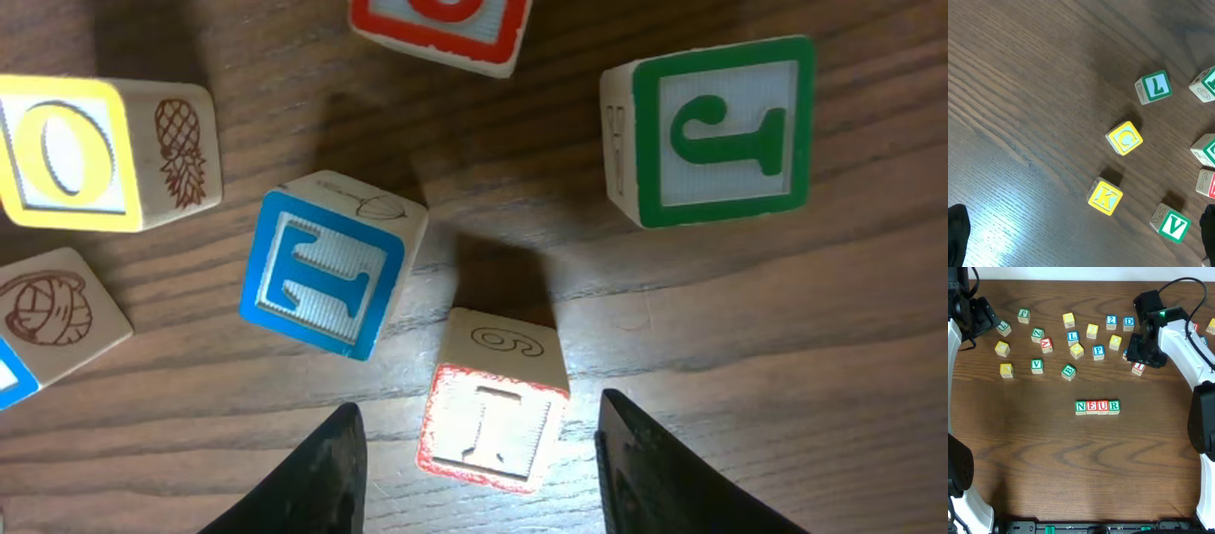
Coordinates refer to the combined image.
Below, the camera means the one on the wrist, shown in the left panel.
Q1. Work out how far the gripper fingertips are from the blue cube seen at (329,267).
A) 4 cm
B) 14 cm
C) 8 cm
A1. A

